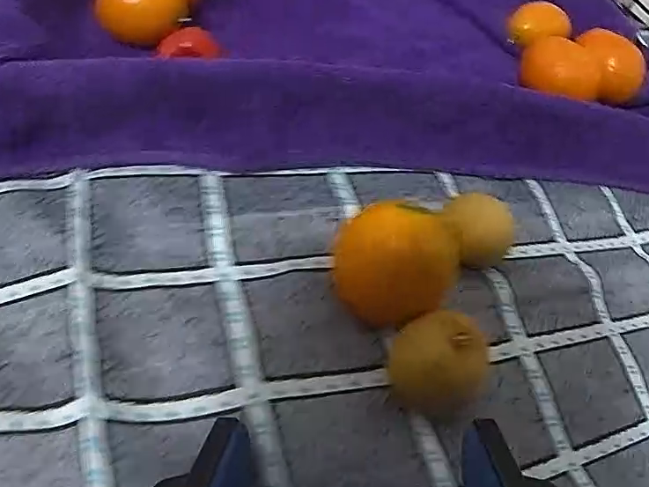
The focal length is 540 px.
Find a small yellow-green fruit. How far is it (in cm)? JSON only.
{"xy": [481, 221], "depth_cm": 16.6}
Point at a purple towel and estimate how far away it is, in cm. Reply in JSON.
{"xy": [358, 18], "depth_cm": 24.0}
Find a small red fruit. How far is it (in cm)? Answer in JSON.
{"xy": [188, 42], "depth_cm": 16.5}
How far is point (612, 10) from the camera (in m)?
0.293
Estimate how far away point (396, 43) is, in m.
0.235
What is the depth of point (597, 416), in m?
0.158
